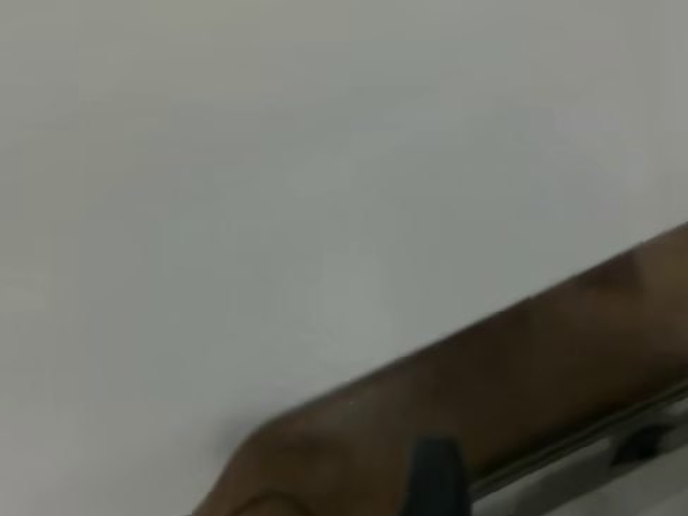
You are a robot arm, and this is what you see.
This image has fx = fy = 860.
### Is the gap between the camera and the point at (405, 285) smaller than 20 cm?
no

### How far away does the point at (453, 251) sit from the point where this was shot?
41.3 cm

### Please tell me the depth of the point at (496, 165) as seen from the camera.
42.6 cm

### What's the depth to the point at (143, 395)?
38.8 cm

